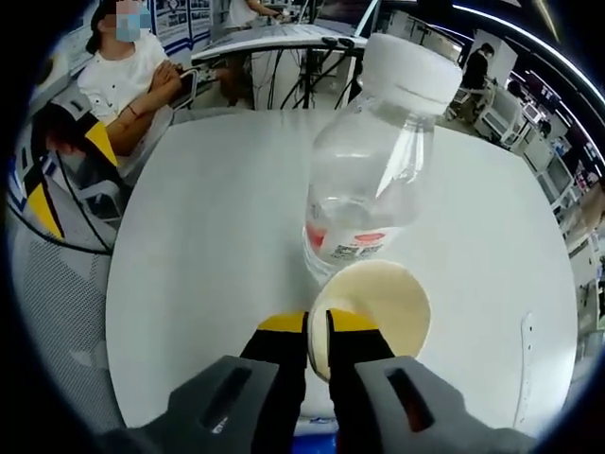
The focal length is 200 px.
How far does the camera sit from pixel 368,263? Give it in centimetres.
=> around 10.4cm
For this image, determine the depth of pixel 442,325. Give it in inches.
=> around 6.0in
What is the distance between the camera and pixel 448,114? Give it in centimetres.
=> around 217.5cm
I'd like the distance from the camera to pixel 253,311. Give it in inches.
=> around 6.0in
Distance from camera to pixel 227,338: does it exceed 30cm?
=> no
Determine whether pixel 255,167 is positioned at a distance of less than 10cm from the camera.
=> no
